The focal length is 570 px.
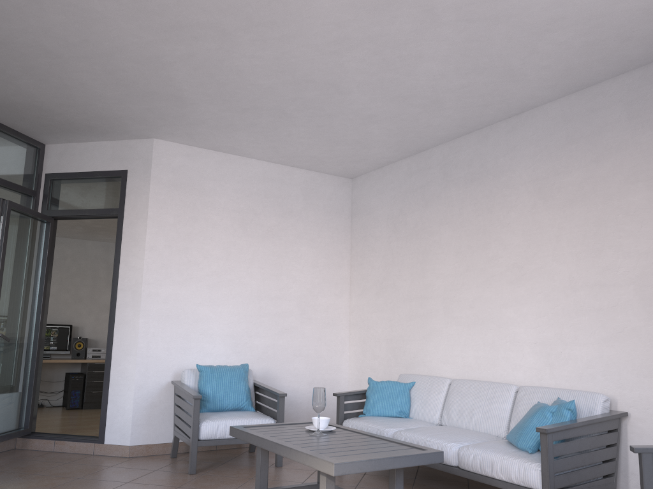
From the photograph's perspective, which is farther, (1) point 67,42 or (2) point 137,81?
(2) point 137,81

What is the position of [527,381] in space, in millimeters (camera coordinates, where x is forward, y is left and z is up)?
(4253, -1508, -1033)

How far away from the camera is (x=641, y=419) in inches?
138

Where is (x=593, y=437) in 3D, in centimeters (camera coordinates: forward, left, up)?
(336, -159, -115)

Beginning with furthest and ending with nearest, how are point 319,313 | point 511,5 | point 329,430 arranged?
point 319,313, point 329,430, point 511,5

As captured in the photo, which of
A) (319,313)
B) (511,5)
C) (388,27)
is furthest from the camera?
(319,313)

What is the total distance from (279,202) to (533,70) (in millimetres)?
2980

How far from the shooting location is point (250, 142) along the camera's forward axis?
5434 millimetres

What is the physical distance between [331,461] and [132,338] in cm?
295

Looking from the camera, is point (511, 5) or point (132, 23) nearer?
point (511, 5)

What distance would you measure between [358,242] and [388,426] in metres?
2.40

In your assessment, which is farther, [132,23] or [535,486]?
[132,23]

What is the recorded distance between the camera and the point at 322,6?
3.18 metres

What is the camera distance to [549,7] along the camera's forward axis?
3.14 m

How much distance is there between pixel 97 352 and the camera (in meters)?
9.06

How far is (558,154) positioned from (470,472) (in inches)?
93.4

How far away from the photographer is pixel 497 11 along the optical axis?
3.18m

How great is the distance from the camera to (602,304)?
150 inches

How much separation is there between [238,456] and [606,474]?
303 centimetres

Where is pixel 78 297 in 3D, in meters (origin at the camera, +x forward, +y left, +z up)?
(9.31, 4.09, -0.88)

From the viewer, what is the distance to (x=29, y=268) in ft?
16.9

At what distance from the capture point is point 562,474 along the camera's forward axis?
3.19 m

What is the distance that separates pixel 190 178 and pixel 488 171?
279 centimetres
